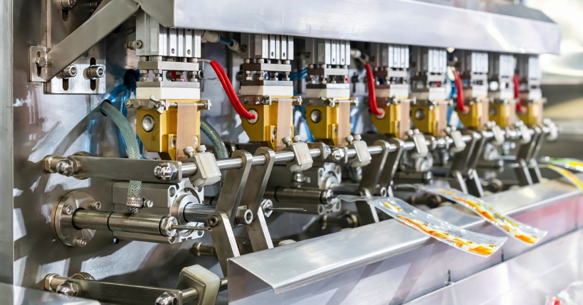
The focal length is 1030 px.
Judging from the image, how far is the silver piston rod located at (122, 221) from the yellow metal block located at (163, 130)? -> roughly 10.5 cm
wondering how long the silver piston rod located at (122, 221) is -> Looks like 9.5 cm.
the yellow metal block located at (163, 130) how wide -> Maybe 5.1 cm.
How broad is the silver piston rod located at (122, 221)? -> Around 1.8 cm across.
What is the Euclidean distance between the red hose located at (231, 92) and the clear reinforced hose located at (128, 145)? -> Estimated: 12.7 cm.
